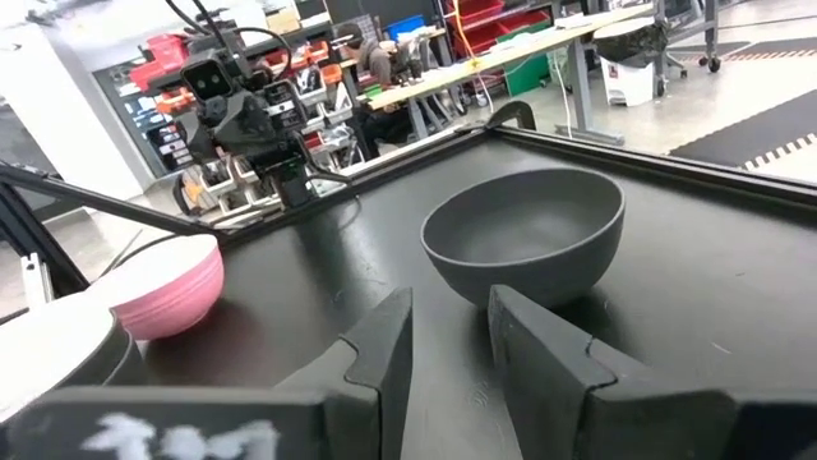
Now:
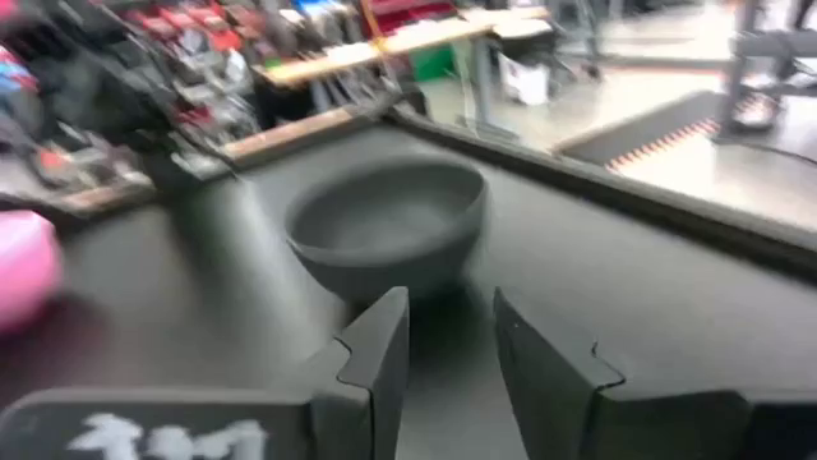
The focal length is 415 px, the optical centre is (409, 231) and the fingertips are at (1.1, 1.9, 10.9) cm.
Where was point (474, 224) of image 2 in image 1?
[612, 229]
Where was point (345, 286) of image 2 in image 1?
[477, 294]
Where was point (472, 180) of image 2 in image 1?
[602, 185]
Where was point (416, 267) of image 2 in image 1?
[554, 274]
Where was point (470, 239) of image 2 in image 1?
[608, 245]
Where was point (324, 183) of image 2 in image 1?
[443, 196]
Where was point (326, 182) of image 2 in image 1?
[444, 195]
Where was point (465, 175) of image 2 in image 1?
[590, 181]
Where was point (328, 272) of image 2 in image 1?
[461, 280]
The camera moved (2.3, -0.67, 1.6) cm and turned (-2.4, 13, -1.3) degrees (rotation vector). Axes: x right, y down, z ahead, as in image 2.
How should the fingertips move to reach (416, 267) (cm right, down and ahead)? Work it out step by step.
In image 1: (554, 274)
Lens distortion: small
Without the rotation = (554, 274) rotated by (2.4, -13, 1.3) degrees = (453, 257)
Shift in x = 453 - 416 = 37 px
Pixels from centre = 453 - 409 = 44 px
Depth = (focal length * move right - pixels from centre * move ahead) / shift = (415 * 2.3 - 44 * 1.6) / 37 = (954.5 - 70.4) / 37 = 884.1 / 37 = 23.9 cm
Right of the camera = (x - centre x) * depth / focal length = (416 - 409) * 23.9 / 415 = 0.4 cm
Down from the camera = (y - centre y) * depth / focal length = (267 - 231) * 23.9 / 415 = 2.1 cm
From the fingertips = (right, down, depth) - fingertips = (0.4, 2.1, 23.9) - (1.1, 1.9, 10.9) = (-0.7, 0.2, 13.0) cm
Between the fingers? no
